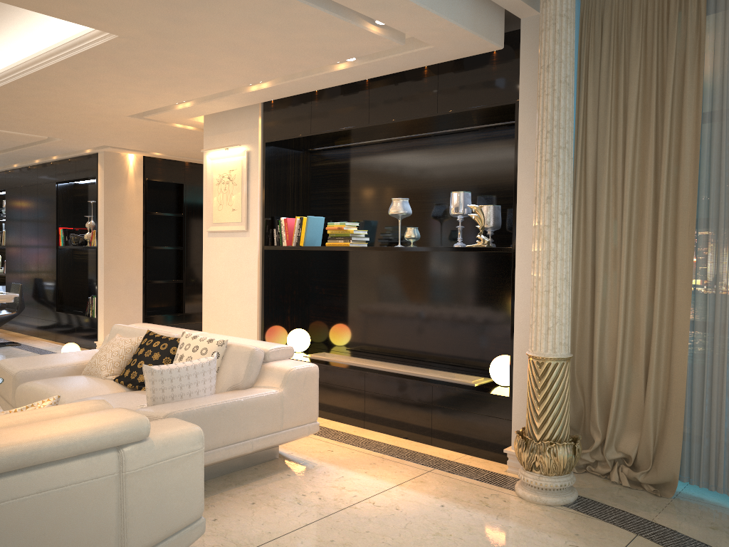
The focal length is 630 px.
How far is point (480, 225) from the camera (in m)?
4.27
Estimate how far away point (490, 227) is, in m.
4.47
